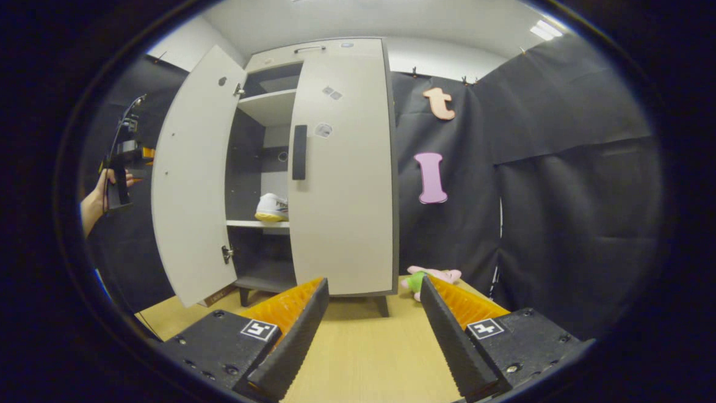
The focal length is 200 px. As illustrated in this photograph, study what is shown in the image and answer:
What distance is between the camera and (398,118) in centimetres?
101.6

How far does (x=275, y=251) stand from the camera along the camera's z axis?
736 mm

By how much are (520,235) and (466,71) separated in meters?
1.379

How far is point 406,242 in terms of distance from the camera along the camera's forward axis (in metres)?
0.978

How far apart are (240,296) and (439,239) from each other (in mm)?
968

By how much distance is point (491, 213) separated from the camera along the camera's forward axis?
949 mm

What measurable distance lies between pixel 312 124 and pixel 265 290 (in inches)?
20.40

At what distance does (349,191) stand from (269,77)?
0.616m

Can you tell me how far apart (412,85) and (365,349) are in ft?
4.832

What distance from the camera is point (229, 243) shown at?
0.489 m

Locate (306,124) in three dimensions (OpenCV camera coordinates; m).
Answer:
(-0.131, -0.216, 0.442)

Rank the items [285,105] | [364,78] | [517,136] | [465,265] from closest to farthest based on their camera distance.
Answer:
[364,78] < [285,105] < [517,136] < [465,265]

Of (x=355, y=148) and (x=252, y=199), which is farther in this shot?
(x=252, y=199)

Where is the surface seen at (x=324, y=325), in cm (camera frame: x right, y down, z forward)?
(-10.1, 39.5, 44.2)

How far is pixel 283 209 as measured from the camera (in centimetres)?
49.1

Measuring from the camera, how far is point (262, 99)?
498 mm

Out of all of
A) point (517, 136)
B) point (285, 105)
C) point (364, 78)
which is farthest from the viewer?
point (517, 136)

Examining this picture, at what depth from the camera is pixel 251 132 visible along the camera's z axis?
634 mm

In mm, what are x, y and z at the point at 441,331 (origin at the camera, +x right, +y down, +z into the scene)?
(47, 86, 81)

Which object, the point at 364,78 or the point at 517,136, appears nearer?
the point at 364,78

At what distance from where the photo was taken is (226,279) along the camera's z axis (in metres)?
0.430

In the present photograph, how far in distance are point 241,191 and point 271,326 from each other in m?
0.649
